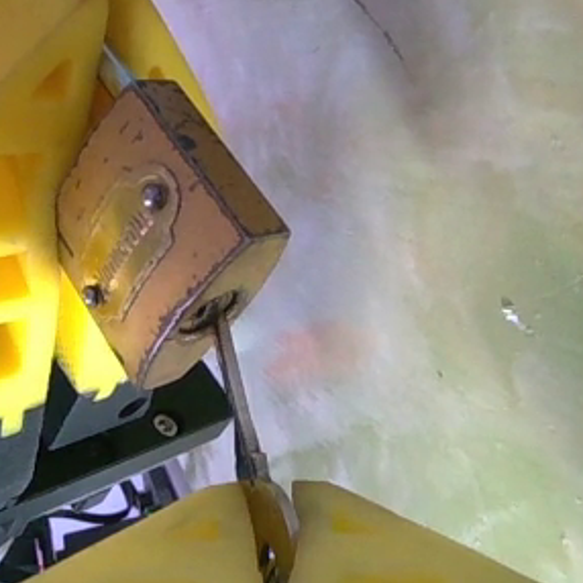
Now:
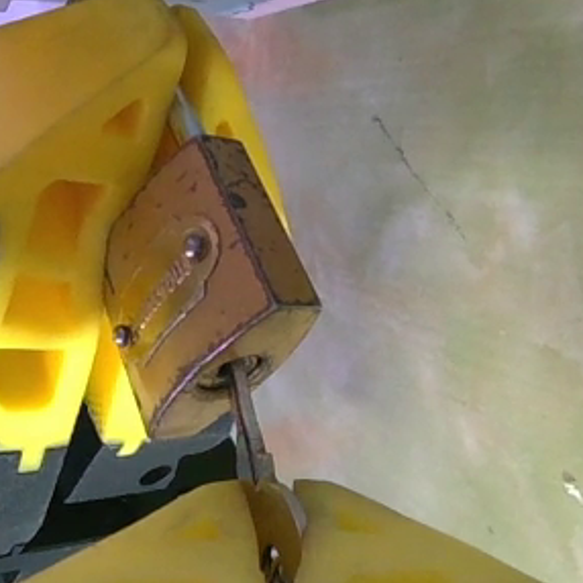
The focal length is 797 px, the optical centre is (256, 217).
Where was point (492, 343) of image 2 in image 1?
[431, 169]
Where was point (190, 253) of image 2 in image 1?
moved
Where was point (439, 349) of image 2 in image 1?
[386, 188]
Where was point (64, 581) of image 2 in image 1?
on the gripper
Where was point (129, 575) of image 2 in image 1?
on the gripper
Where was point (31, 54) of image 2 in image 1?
moved
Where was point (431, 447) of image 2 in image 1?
[384, 295]
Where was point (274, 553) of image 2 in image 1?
on the gripper
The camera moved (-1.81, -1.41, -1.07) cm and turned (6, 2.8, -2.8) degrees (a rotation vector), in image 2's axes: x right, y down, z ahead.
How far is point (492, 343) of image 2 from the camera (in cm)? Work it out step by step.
Same point in image 1: (431, 169)
Lens distortion: small
With the camera's turn undone = (431, 169) rotated by (-6, -2.8, 2.8) degrees = (391, 260)
Parallax in x = 391 - 492 = -101 px
Pixels from centre = 391 - 256 = 135 px
Depth = (focal length × move right - pixels from centre × move ahead) / parallax = (797 × (-1.81) - 135 × (-1.07)) / (-101) = (-1442.57 - (-144.45)) / (-101) = -1298.12 / (-101) = 12.9 cm
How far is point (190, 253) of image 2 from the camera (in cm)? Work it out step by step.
Same point in image 1: it moved, so can't triangulate
Depth ≈ 9.2 cm
